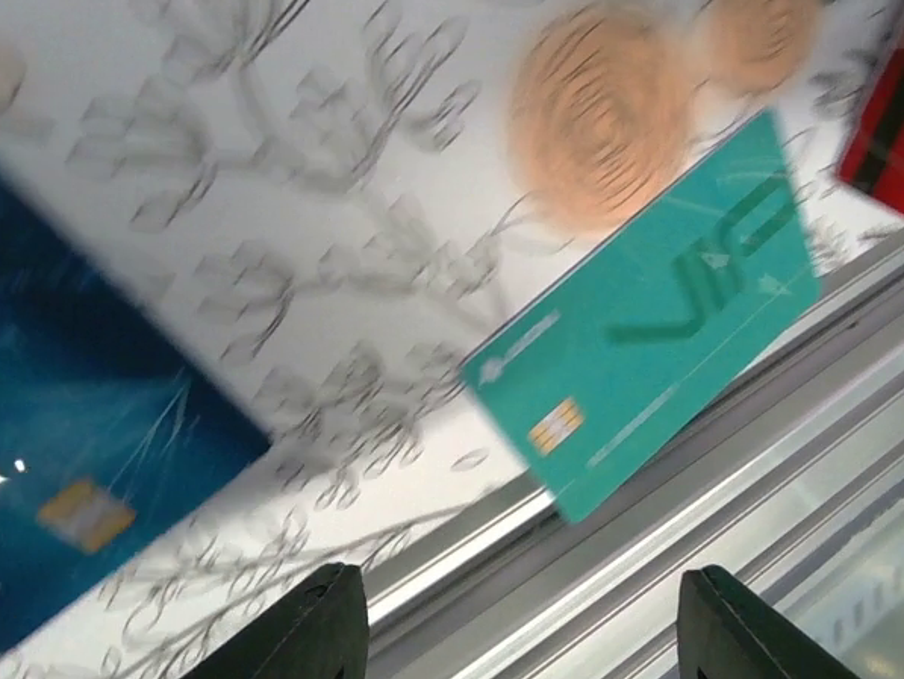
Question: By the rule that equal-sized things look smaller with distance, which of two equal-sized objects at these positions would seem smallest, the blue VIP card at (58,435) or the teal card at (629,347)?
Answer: the teal card

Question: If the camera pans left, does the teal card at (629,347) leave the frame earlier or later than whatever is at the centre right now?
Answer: earlier

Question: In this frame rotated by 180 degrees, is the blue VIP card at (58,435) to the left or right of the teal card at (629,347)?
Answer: right

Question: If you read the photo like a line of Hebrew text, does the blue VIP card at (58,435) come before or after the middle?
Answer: after

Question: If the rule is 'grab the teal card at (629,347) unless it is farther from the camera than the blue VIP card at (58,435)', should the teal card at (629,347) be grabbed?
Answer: no

